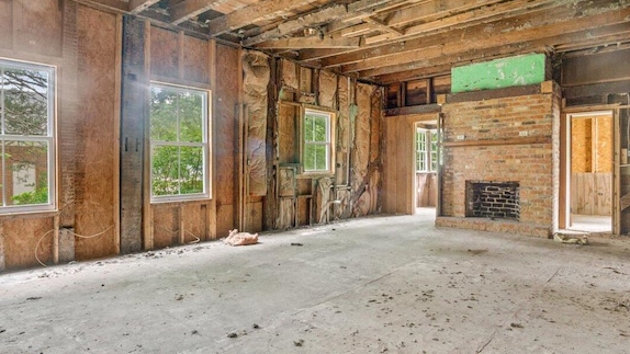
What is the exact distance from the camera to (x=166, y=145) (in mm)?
4905

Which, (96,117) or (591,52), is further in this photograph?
(591,52)

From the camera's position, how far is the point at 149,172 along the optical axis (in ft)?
15.5

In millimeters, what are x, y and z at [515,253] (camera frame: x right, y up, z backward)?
(2513, -964, -4602)

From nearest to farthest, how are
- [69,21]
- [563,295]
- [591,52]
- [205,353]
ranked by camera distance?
[205,353] → [563,295] → [69,21] → [591,52]

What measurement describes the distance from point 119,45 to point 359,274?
3.95 m

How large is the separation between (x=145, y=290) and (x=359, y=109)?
6.04 m

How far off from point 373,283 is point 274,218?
317 centimetres

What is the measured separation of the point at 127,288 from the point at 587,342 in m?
3.48

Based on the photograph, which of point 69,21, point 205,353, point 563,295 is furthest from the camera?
point 69,21

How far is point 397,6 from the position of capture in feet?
14.9

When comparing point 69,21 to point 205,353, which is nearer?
point 205,353

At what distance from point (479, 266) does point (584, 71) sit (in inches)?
174

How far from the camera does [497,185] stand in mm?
6457

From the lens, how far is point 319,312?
2702 mm

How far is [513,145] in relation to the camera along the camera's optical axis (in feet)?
20.0

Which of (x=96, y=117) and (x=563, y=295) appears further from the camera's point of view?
(x=96, y=117)

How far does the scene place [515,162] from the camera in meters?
6.09

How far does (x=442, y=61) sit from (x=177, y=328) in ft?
20.3

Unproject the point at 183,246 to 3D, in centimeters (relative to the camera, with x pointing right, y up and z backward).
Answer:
(-182, -96, -499)

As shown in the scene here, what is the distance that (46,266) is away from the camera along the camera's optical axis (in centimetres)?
388

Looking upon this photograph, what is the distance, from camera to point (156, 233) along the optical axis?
483cm

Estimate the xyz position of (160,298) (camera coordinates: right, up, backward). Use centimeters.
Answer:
(-128, -101, -297)
